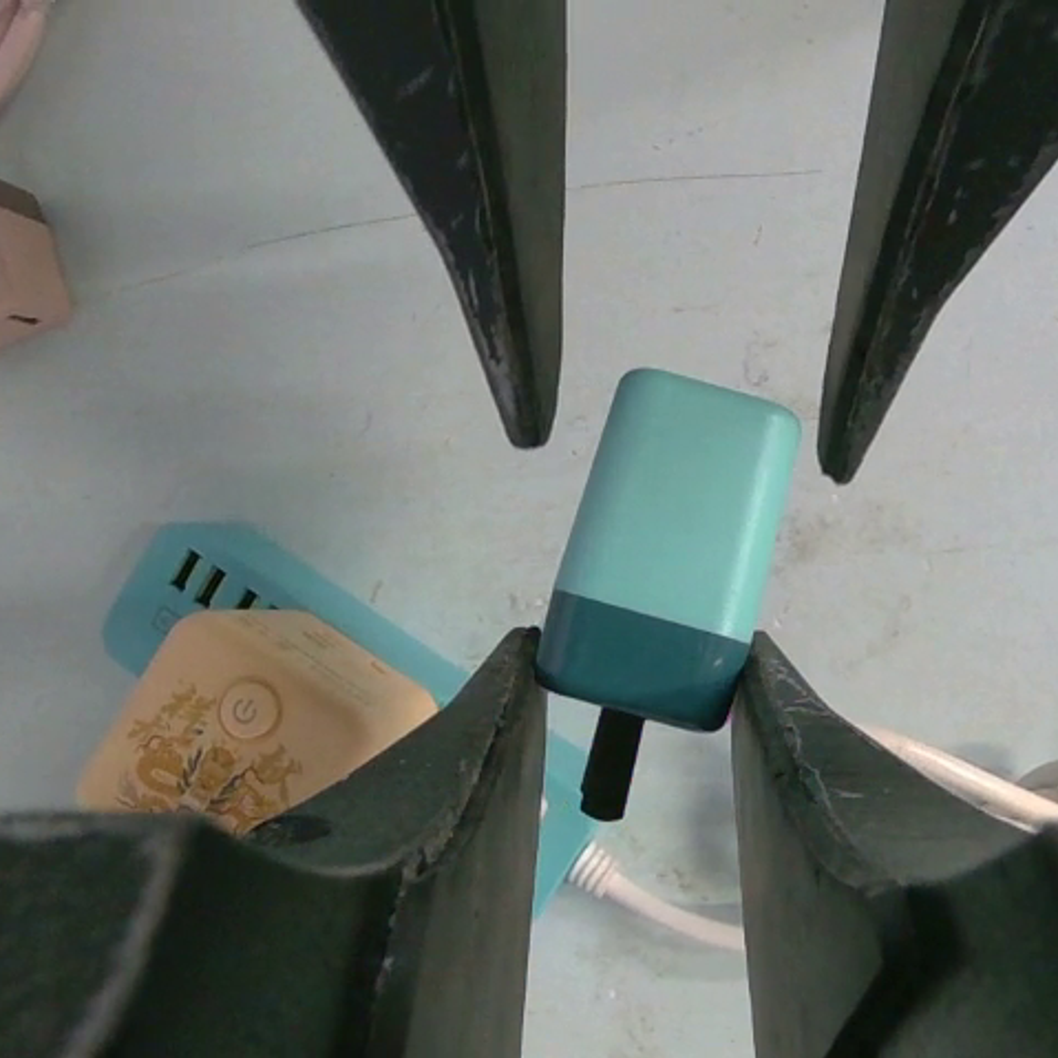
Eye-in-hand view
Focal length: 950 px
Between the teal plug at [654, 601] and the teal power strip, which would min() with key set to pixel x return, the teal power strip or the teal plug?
The teal power strip
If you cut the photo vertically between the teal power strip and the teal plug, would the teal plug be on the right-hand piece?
Yes
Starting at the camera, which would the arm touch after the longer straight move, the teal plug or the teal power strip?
The teal power strip
